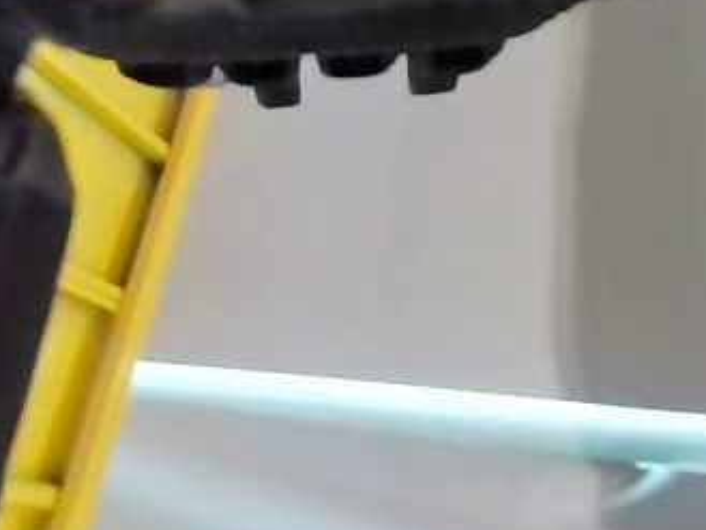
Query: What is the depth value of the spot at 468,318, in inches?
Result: 29.9 in
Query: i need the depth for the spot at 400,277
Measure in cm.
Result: 78.3 cm
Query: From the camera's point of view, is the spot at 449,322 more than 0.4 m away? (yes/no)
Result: yes
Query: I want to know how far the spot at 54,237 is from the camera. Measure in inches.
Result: 2.6 in
